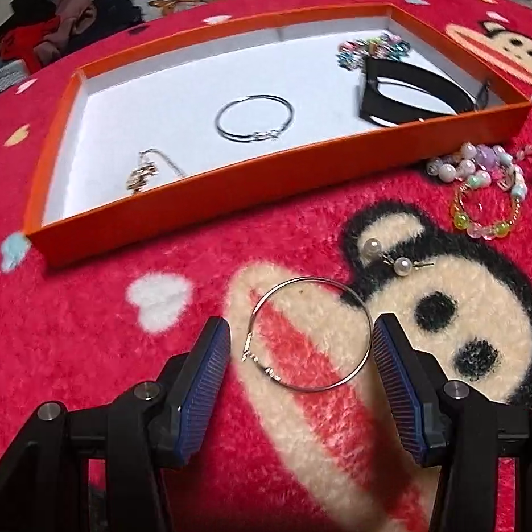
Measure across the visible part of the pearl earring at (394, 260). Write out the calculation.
True span ≈ 2.5 cm
Edges: (362, 246), (416, 269)
Apparent span = √((416 − 362)² + (269 − 246)²) = 59 px
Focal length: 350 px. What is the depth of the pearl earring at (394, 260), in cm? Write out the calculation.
Distance from the camera = focal length × true span / apparent span = 350 × 2.5 / 59 = 14.8 cm
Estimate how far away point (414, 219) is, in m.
0.163
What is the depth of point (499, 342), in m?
0.124
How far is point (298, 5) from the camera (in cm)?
35.6
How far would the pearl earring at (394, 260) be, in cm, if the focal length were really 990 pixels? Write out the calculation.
Distance from the camera = focal length × true span / apparent span = 990 × 2.5 / 59 = 41.9 cm
